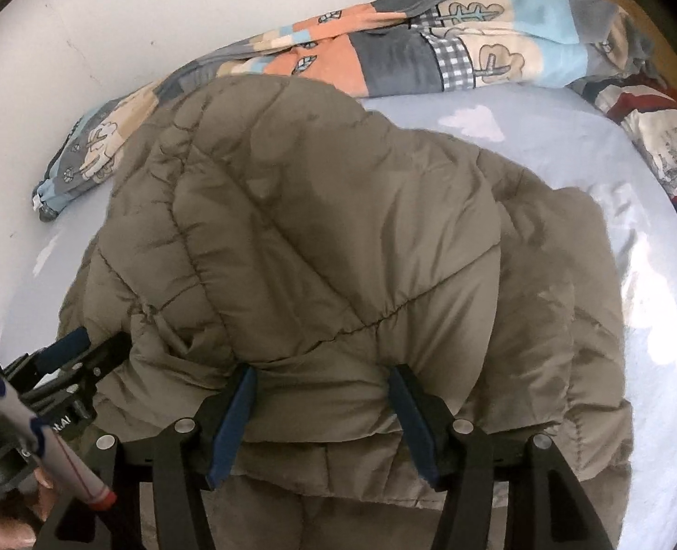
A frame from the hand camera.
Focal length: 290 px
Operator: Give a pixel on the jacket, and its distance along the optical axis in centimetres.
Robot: [327, 230], 11.6 centimeters
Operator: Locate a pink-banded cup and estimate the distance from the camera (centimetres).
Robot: This photo doesn't show any pink-banded cup.
